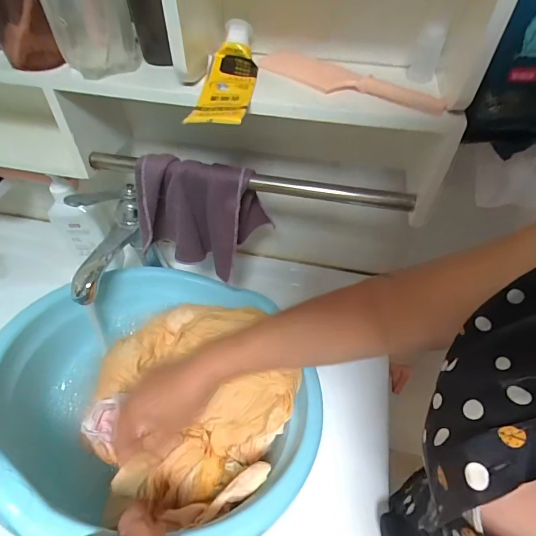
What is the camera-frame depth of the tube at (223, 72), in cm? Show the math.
Opposite edges: (246, 21), (200, 123)
Real size parallel to the image plane ≈ 10.5 cm
Size in pixels = sqrt((246 - 200)^2 + (123 - 21)^2) = 112 px
Focal length ≈ 350 px
Distance = focal length * real size / size in pixels = 350 * 10.5 / 112 = 32.8 cm
